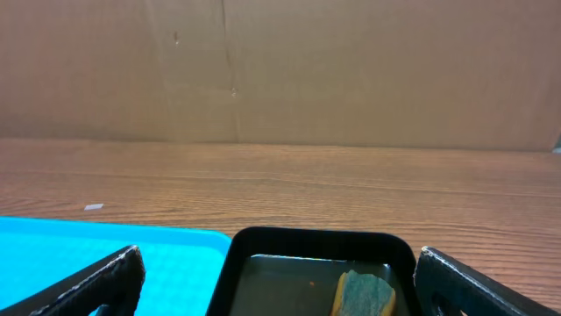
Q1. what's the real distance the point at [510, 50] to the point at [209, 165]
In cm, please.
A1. 58.0 cm.

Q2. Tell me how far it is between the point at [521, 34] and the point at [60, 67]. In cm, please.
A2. 89.5 cm.

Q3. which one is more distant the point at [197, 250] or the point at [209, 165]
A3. The point at [209, 165].

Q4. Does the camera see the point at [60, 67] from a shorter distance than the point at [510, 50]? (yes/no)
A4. No.

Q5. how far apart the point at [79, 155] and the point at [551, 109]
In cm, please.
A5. 95.4 cm.

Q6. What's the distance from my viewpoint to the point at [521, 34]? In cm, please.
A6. 48.2 cm.

